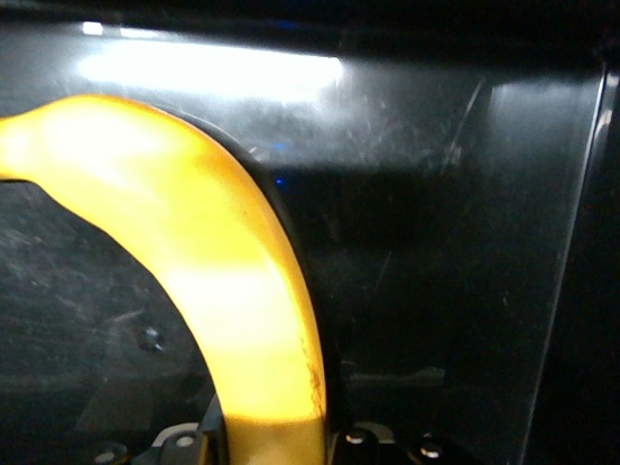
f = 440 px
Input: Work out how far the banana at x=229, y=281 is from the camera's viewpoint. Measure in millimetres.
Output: The range from the camera to the banana at x=229, y=281 is 117 millimeters.
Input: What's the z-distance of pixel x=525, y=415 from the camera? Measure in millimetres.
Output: Relative to the camera, pixel x=525, y=415 sits at a depth of 175 millimeters.
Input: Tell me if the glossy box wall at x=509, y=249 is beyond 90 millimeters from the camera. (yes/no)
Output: yes
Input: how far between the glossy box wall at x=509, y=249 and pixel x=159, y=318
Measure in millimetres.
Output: Pixel x=159, y=318 lies at a distance from the glossy box wall at x=509, y=249 of about 130 millimeters.
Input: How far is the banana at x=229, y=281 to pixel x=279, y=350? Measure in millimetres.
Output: A string stretched from the banana at x=229, y=281 to pixel x=279, y=350 would measure 24 millimeters.
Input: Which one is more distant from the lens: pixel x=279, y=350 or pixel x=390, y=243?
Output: Depth comparison of pixel x=279, y=350 and pixel x=390, y=243: the farther is pixel x=390, y=243.
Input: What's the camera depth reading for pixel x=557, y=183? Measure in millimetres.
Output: In this image, the depth of pixel x=557, y=183 is roughly 152 millimeters.
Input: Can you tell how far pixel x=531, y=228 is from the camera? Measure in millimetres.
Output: From the look of it, pixel x=531, y=228 is 155 millimeters from the camera.
